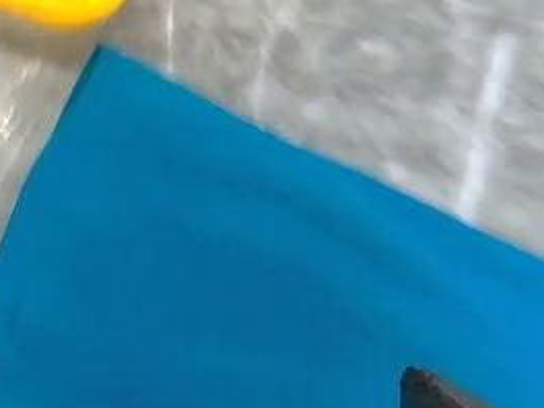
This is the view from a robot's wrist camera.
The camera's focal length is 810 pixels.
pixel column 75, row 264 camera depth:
26 cm
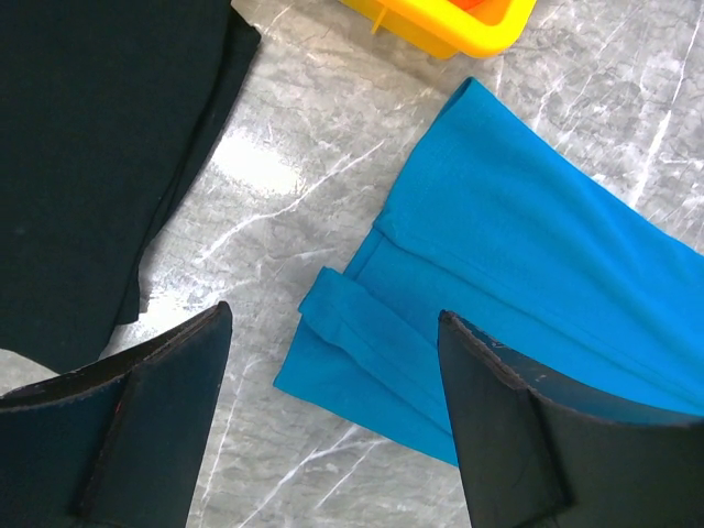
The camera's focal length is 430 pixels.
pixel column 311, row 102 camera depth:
25 cm
